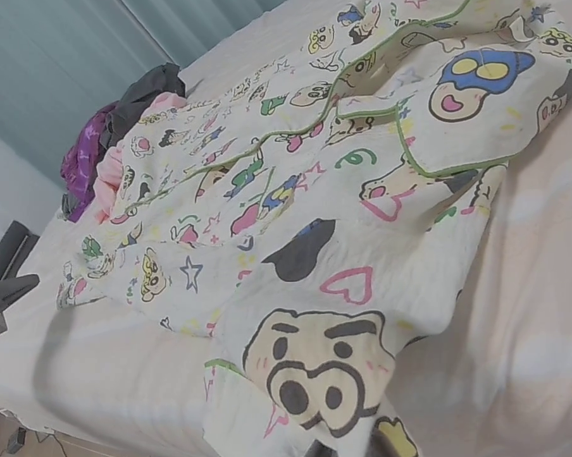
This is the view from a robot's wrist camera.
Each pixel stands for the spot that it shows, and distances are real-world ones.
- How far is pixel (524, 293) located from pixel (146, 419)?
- ~25.6cm
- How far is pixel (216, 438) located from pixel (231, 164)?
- ~26.0cm
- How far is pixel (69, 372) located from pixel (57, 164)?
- ~265.7cm
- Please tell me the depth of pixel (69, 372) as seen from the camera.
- ~30.4cm
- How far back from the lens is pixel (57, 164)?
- ~234.5cm
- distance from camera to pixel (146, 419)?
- ~21.4cm
